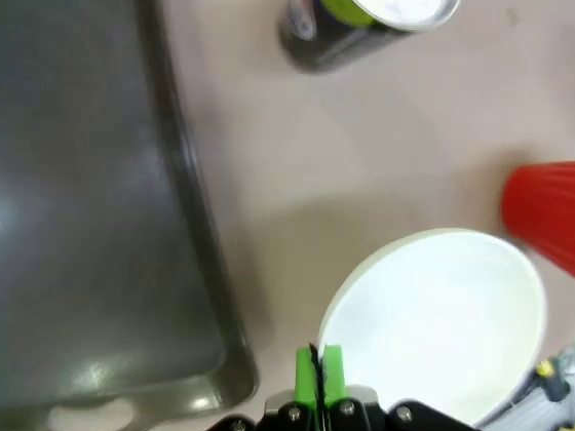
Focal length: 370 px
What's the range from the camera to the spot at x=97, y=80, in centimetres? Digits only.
17.5
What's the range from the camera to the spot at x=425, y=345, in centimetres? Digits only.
15.8
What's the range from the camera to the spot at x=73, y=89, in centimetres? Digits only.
17.1
